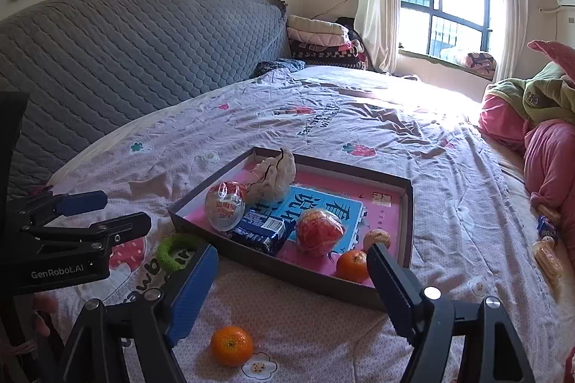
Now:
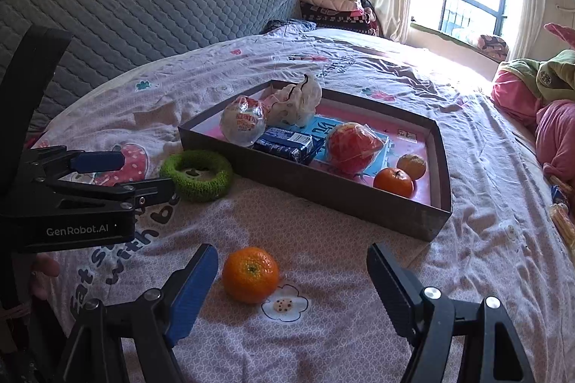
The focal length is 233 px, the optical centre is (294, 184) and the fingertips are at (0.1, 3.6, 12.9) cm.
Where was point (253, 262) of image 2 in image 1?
[231, 339]
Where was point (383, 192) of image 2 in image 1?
[340, 280]
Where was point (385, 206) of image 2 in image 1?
[344, 289]
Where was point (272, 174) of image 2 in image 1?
[249, 260]
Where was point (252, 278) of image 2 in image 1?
[231, 351]
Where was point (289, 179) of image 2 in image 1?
[263, 264]
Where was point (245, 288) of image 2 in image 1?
[226, 357]
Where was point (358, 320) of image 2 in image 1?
[313, 382]
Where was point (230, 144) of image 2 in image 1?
[212, 232]
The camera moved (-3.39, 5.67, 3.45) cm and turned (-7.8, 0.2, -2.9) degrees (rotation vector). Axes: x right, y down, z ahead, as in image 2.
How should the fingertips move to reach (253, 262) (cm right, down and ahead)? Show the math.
Match in image 1: (231, 339)
Lens distortion: too large to triangulate
Estimated depth ≈ 14.6 cm
Right of the camera ≈ -2.7 cm
Down from the camera ≈ 5.1 cm
Offset = (right, down, depth) - fingertips = (-2.7, 5.1, 14.6) - (0.1, 3.6, 12.9) = (-2.8, 1.5, 1.7) cm
Between the fingers? no
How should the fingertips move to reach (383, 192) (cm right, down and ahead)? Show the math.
Match in image 1: (340, 280)
Lens distortion: too large to triangulate
Estimated depth ≈ 17.7 cm
Right of the camera ≈ 7.1 cm
Down from the camera ≈ 0.6 cm
Offset = (right, down, depth) - fingertips = (7.1, 0.6, 17.7) - (0.1, 3.6, 12.9) = (7.0, -3.0, 4.8) cm
Between the fingers? no
